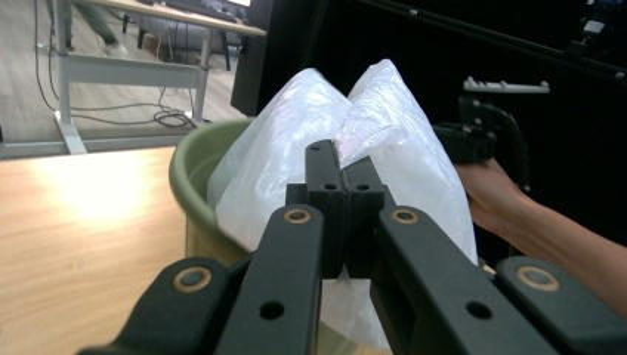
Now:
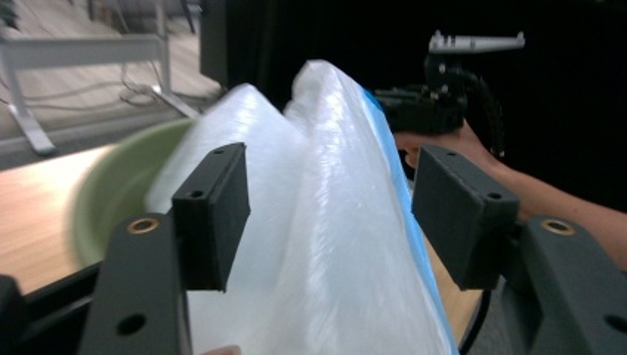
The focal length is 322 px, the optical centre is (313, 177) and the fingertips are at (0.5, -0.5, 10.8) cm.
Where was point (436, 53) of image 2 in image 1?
[471, 91]
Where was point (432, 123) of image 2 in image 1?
[464, 152]
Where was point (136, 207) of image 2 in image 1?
[201, 188]
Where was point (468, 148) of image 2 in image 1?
[495, 179]
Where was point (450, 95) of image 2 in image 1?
[481, 129]
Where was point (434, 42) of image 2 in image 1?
[468, 82]
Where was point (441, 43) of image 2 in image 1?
[474, 84]
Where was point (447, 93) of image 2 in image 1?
[479, 127]
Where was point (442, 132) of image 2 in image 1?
[473, 162]
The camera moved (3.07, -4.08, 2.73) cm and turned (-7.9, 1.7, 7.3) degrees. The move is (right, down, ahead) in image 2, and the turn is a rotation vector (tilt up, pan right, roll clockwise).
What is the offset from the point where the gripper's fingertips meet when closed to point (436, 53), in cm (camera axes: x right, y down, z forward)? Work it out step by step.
Match in image 1: (471, 91)
Lens distortion: small
Corrected for the turn = (471, 91) rotated by (7.9, -1.7, -7.3) degrees = (452, 23)
Parallax in y = 23 - 53 = -30 px
Pixels from centre = 23 - 177 = -154 px
Depth = (focal length · move down - pixels from centre · move ahead) / parallax = (322 · (-4.08) - (-154) · 2.73) / (-30) = (-1313.76 - (-420.42)) / (-30) = -893.34 / (-30) = 29.8 cm
Right of the camera ≈ 11.5 cm
Down from the camera ≈ -11.5 cm
From the fingertips = (right, down, depth) - fingertips = (11.5, -11.5, 29.8) - (0.5, -0.5, 10.8) = (11.0, -11.0, 19.0) cm
Would the fingertips close on that exact spot? no
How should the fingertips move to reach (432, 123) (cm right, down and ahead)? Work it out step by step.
Match in image 1: (464, 152)
Lens distortion: small
Corrected for the turn = (464, 152) rotated by (7.9, -1.7, -7.3) degrees = (449, 89)
Parallax in y = 89 - 123 = -34 px
Pixels from centre = 89 - 177 = -88 px
Depth = (focal length · move down - pixels from centre · move ahead) / parallax = (322 · (-4.08) - (-88) · 2.73) / (-34) = (-1313.76 - (-240.24)) / (-34) = -1073.52 / (-34) = 31.6 cm
Right of the camera = (x - centre x) · depth / focal length = (432 - 313) · 31.6 / 322 = 11.7 cm
Down from the camera = (y - centre y) · depth / focal length = (123 - 177) · 31.6 / 322 = -5.3 cm
From the fingertips = (right, down, depth) - fingertips = (11.7, -5.3, 31.6) - (0.5, -0.5, 10.8) = (11.2, -4.8, 20.8) cm
Would the fingertips close on that exact spot? no
